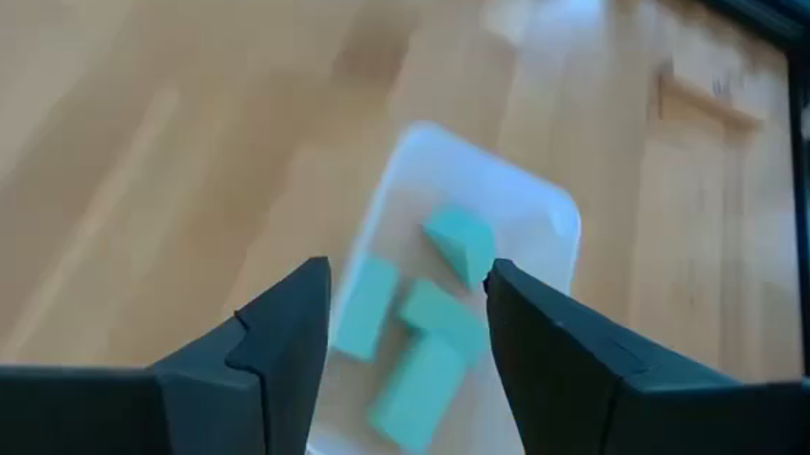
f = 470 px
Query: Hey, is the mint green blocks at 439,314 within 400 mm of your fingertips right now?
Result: Yes.
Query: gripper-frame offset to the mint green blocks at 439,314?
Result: Right 37 mm, down 117 mm and forward 164 mm.
